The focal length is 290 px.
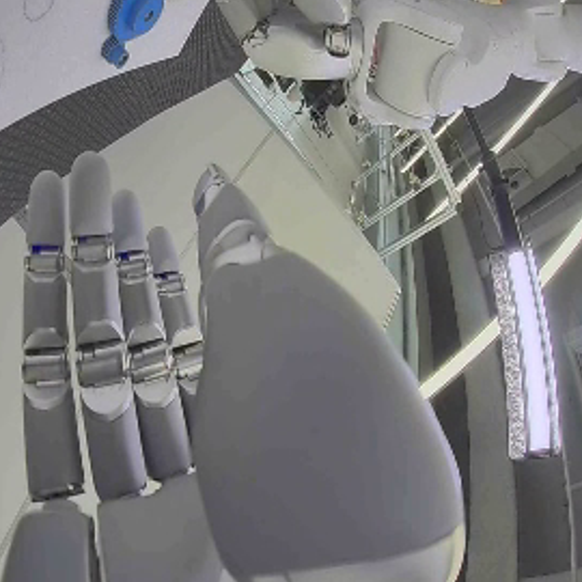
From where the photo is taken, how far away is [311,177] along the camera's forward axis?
4.308ft

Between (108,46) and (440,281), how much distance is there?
2961mm

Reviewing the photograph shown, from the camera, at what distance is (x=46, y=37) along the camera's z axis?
0.126 metres

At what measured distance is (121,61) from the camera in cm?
20.9

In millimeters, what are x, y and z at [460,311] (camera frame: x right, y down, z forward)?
(1531, 143, 2423)

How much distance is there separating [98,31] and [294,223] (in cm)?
114.3

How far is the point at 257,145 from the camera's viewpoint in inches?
52.38

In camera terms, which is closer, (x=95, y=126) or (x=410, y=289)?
(x=95, y=126)

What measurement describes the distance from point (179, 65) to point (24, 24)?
0.316 m

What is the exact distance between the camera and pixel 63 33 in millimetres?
138

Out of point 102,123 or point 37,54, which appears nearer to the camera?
point 37,54

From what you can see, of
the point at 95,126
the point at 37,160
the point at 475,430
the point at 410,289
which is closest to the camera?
the point at 37,160

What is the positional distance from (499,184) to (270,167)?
95.2 cm

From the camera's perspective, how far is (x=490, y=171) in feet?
2.025

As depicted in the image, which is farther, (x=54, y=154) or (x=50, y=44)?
(x=54, y=154)

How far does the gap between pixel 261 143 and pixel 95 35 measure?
1216mm

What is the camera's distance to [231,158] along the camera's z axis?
125.3 centimetres

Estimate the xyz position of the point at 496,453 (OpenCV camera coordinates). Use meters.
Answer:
(1.631, 0.985, 1.858)

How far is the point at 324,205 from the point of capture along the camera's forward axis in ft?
4.356

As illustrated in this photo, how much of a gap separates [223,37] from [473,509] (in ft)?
8.838

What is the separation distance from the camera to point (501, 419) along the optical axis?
76.45 inches

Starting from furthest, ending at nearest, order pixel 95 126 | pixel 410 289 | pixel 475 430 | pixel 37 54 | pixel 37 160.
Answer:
pixel 410 289
pixel 475 430
pixel 95 126
pixel 37 160
pixel 37 54

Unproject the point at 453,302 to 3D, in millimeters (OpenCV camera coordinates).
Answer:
(1509, 85, 2503)
